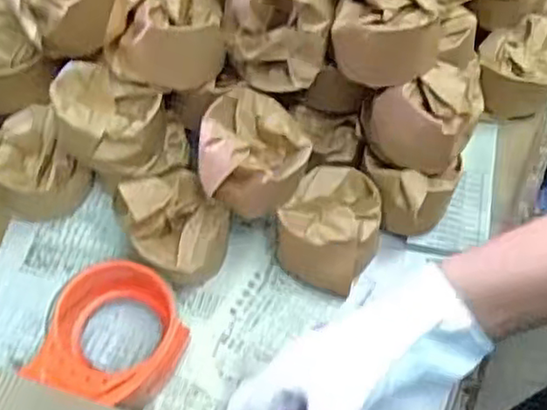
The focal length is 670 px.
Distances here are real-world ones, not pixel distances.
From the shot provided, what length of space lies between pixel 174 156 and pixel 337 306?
0.171 meters

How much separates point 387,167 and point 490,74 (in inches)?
5.93

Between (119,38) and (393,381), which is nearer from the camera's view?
(393,381)

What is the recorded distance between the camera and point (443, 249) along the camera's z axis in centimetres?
53.1

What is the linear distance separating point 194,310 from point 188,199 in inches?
3.36

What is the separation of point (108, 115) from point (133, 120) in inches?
0.81

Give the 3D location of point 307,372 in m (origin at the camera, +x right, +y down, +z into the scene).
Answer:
(0.019, 0.095, 0.377)

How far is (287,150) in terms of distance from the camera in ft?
1.530

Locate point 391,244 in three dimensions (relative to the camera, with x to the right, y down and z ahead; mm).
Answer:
(95, 32, 533)

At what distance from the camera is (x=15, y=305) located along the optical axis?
1.668 ft

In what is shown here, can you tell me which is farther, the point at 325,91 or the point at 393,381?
the point at 325,91

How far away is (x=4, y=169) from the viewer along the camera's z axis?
50.1 cm

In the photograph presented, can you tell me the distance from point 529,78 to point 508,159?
71 mm

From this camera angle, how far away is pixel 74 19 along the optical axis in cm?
50.7

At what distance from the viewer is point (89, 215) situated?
1.786 ft

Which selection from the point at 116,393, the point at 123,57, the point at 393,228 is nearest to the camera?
the point at 116,393

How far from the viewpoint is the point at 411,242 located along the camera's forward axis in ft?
1.755

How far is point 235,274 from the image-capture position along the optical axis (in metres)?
0.518

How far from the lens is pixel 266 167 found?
0.458 m

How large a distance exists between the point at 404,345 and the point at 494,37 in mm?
339

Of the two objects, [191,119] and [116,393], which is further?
[191,119]

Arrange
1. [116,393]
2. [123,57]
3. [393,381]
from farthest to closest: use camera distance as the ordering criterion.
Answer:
[123,57], [116,393], [393,381]

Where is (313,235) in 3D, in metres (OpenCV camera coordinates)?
(0.028, 0.021, 0.469)
